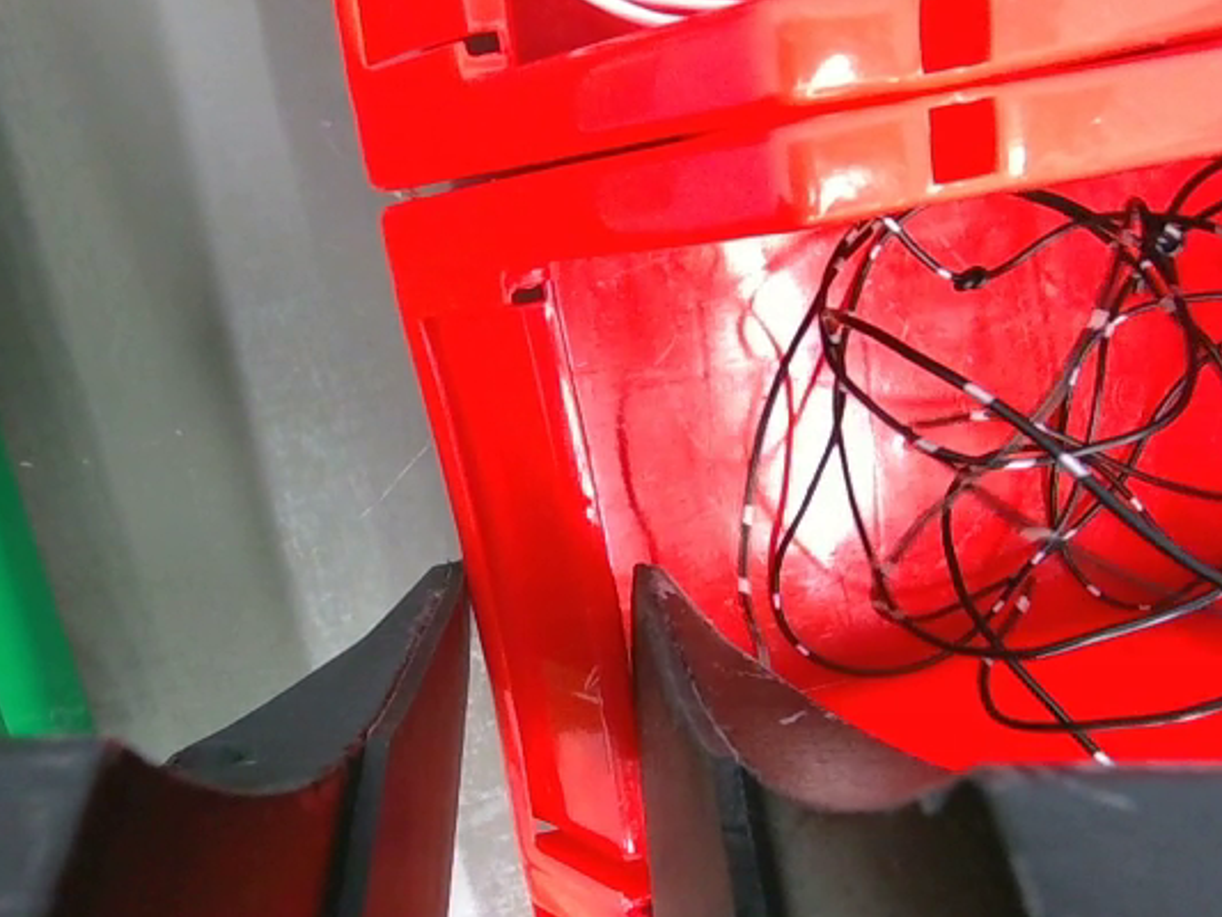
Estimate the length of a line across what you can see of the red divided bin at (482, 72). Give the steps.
Real size ≈ 8.5 cm
Edge pixels: (347, 55), (1117, 55)
Size in pixels = 1117 − 347 = 770 px
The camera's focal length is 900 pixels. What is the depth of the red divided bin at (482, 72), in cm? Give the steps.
Distance = focal length × real size / size in pixels = 900 × 8.5 / 770 = 9.9 cm
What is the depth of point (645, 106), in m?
0.090
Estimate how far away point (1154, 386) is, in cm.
19.4
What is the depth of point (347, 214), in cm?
15.2
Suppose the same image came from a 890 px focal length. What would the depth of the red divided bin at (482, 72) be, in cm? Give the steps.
Distance = focal length × real size / size in pixels = 890 × 8.5 / 770 = 9.8 cm
